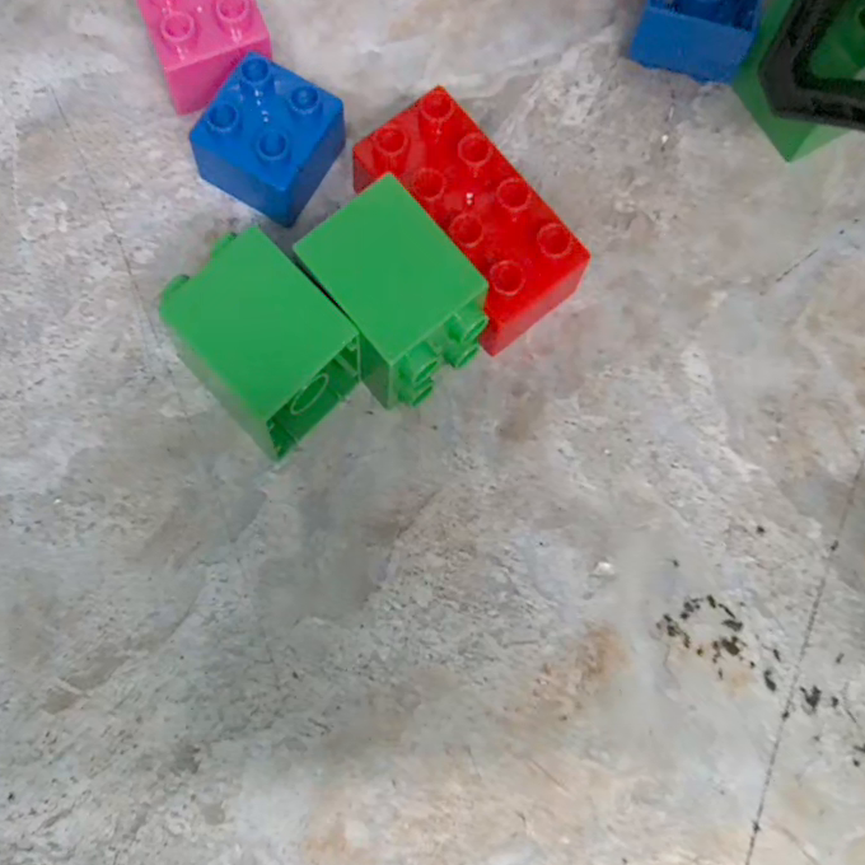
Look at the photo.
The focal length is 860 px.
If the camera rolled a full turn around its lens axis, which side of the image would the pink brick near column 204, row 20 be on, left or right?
left
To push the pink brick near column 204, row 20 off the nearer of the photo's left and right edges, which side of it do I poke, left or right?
right
